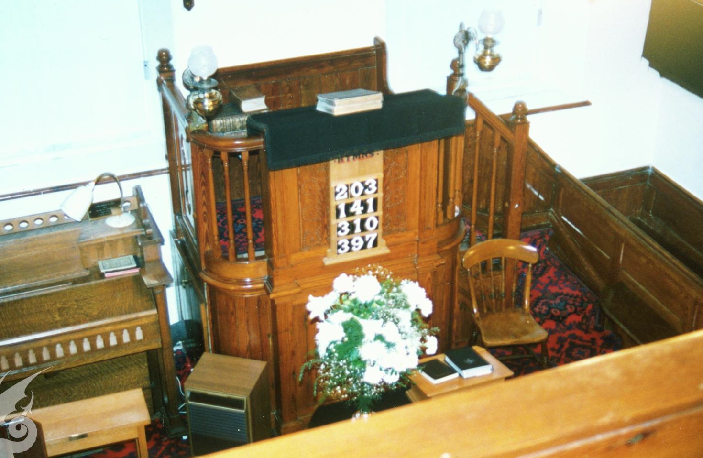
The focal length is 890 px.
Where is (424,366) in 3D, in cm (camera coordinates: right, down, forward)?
(43, 82, 524)

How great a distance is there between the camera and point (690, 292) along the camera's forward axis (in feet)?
18.5

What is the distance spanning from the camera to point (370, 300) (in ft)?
14.7

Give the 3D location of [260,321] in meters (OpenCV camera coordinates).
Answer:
(-0.57, 0.58, 5.59)

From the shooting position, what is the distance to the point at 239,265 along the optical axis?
17.6 ft

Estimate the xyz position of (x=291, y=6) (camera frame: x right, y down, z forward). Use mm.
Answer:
(-454, -1695, 6803)

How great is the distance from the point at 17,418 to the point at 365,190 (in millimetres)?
2311

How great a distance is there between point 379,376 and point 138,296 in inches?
77.8

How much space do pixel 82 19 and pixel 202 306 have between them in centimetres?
222

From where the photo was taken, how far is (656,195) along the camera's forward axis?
8346 millimetres

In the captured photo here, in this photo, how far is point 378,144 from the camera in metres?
5.11

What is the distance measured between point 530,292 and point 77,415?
3441 mm

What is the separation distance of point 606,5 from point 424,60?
5.73 feet

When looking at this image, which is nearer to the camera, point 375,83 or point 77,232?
point 77,232

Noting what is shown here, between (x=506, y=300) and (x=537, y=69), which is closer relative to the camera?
(x=506, y=300)

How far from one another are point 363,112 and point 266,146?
1.95 feet

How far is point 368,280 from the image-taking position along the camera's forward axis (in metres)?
4.47

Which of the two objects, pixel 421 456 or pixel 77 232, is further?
pixel 77 232

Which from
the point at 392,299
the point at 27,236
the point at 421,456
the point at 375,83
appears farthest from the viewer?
the point at 375,83

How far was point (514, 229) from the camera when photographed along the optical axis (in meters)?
6.34

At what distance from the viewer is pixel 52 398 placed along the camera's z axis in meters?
5.87

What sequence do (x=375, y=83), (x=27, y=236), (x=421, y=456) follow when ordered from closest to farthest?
1. (x=421, y=456)
2. (x=27, y=236)
3. (x=375, y=83)

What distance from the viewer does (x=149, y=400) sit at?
6.12 metres
